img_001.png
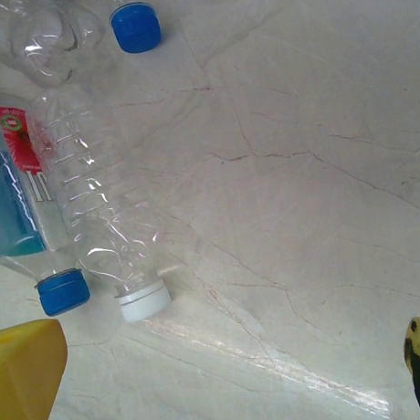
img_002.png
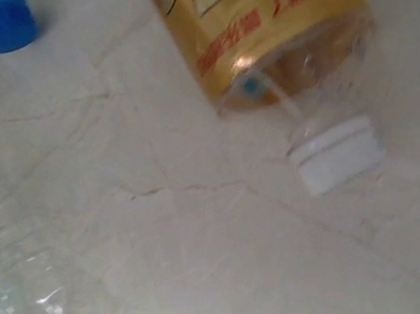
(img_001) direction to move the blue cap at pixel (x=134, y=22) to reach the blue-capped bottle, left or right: left
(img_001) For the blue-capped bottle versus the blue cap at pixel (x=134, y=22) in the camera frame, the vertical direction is down.
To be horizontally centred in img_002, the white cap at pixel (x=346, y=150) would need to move left.
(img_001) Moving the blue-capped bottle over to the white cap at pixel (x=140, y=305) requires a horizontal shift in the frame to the right.
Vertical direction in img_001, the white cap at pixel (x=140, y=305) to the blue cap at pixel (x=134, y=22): up.
